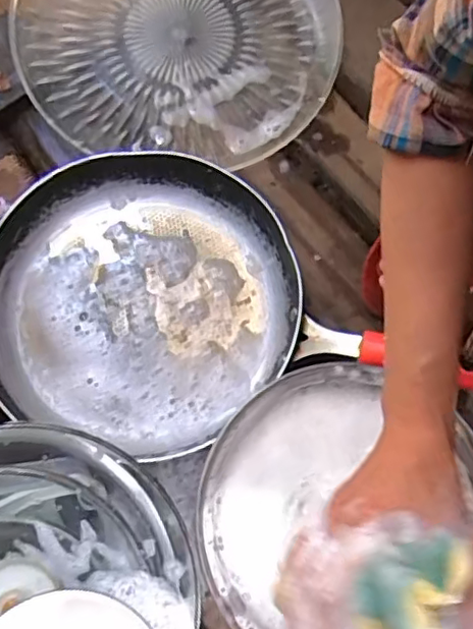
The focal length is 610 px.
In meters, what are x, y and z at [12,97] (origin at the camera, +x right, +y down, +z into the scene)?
(-0.232, -0.228, 0.627)

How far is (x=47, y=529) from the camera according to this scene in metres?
0.443

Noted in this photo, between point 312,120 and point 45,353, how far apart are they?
35.1 centimetres

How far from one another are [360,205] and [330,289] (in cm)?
10.3

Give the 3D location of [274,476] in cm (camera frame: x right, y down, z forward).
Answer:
(3.2, 13.3, 51.2)

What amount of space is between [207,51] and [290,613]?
1.761 ft

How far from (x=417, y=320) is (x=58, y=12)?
0.518 m

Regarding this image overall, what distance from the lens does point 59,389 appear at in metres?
0.557

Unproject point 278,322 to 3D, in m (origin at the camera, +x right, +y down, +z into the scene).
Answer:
(0.040, 0.006, 0.562)

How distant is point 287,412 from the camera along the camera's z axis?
511 mm

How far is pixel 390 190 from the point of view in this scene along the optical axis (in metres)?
0.358

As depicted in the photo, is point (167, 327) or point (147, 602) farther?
point (167, 327)

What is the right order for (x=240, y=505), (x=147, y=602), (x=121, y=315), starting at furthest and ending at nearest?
(x=121, y=315)
(x=240, y=505)
(x=147, y=602)

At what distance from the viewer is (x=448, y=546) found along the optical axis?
293 mm

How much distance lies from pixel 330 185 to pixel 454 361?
313mm

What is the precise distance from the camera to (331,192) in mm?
625

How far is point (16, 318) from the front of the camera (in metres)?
0.575

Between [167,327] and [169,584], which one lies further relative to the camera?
[167,327]

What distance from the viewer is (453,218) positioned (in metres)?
0.351

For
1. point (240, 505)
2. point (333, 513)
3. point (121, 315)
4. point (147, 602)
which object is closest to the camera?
point (333, 513)

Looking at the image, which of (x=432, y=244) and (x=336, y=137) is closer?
(x=432, y=244)

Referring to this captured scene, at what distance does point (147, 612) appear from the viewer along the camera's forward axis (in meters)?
0.435

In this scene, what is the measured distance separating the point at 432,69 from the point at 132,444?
1.256 feet
